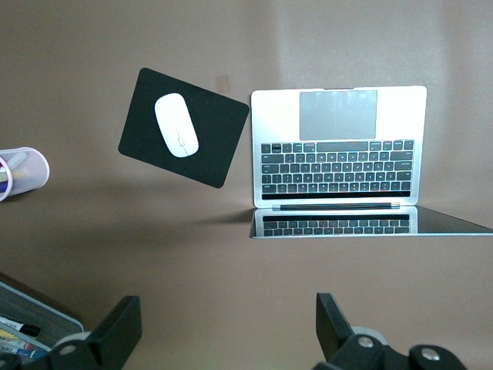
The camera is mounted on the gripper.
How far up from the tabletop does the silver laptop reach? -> Its top is 0.172 metres up.
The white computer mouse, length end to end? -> About 0.111 metres, I think.
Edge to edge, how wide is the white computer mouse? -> My estimate is 0.056 metres.
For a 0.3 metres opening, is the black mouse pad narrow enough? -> Yes
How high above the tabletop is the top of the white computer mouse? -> It reaches 0.024 metres.
